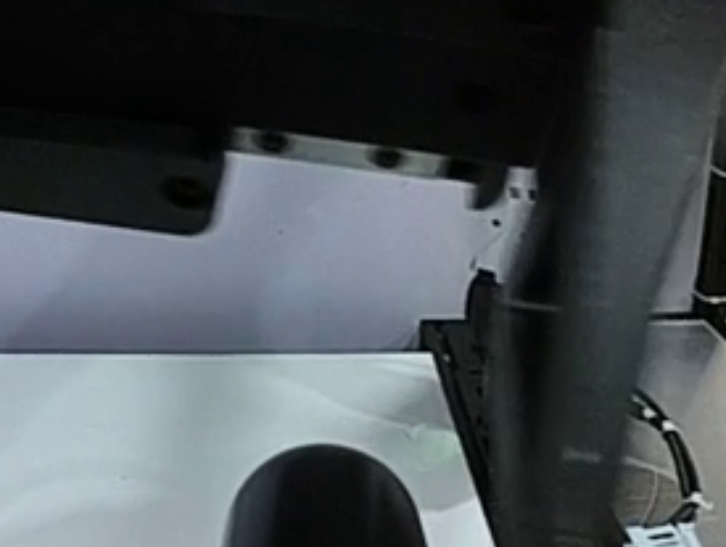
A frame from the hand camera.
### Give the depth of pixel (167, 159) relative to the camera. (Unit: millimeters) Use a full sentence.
Pixel (167, 159) has a depth from the camera of 141 mm.

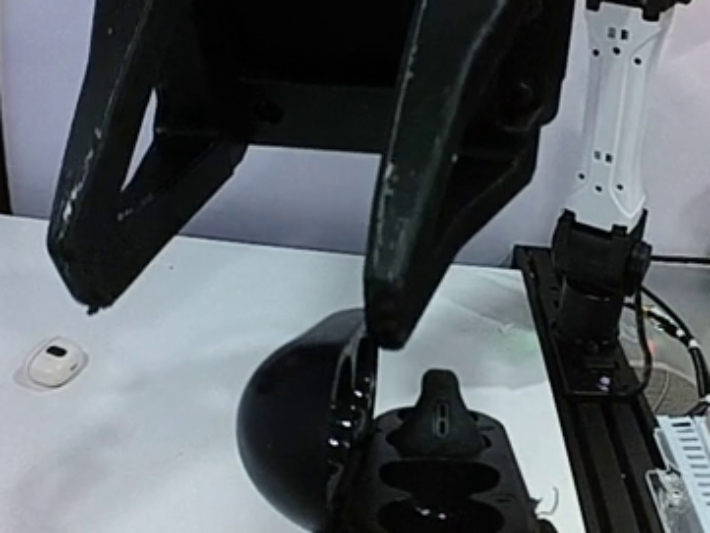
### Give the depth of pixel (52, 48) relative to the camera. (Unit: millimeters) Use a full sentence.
Pixel (52, 48) has a depth from the camera of 796 mm.

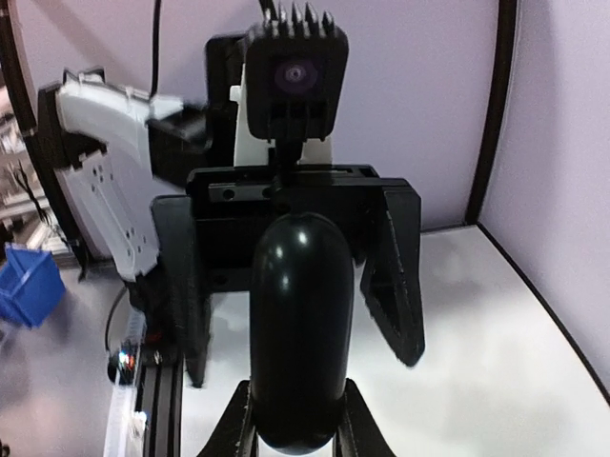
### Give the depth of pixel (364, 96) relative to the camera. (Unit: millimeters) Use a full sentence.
Pixel (364, 96) has a depth from the camera of 599 mm.

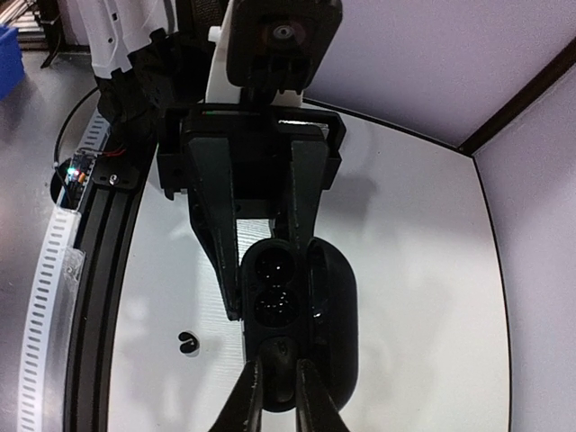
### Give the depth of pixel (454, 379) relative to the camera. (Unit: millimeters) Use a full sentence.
Pixel (454, 379) has a depth from the camera of 420 mm.

